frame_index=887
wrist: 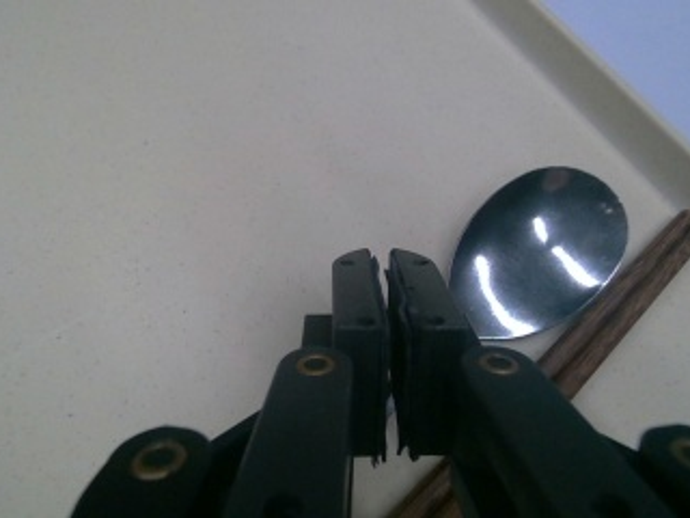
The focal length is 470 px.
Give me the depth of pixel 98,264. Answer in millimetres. Depth: 124 mm.
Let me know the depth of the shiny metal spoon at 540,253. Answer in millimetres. I'd estimate 117 mm.
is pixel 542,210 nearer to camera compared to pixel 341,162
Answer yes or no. yes
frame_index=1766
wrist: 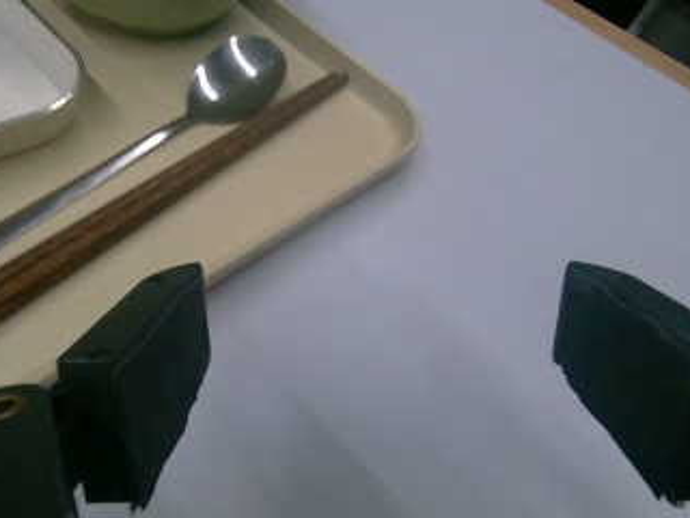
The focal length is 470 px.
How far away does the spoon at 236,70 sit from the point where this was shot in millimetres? I'd say 200 mm.
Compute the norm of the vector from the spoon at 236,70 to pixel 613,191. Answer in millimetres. Approximately 198 mm.
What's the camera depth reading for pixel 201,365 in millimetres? 90 mm, roughly.
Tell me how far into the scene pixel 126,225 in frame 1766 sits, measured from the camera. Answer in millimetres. 157 mm or so.
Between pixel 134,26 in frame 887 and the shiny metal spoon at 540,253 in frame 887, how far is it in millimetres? Close to 146 mm.
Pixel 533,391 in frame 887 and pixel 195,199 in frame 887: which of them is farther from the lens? Pixel 195,199 in frame 887 is the more distant one.
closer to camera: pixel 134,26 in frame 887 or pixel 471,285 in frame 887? Pixel 471,285 in frame 887 is closer.
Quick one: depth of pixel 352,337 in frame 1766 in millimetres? It's roughly 161 mm from the lens.
